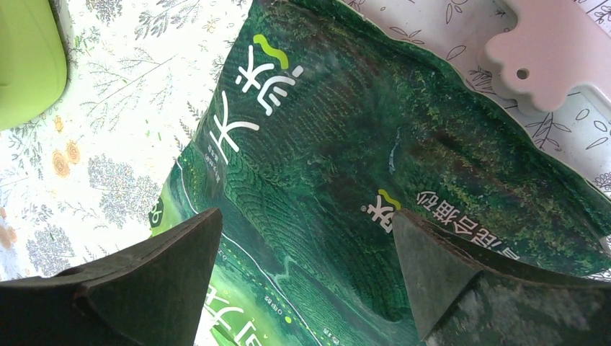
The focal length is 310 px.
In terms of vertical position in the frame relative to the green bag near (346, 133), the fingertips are further down.
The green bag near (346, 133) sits 0.04 meters from the gripper's fingertips.
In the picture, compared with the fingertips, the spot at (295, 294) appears lower.
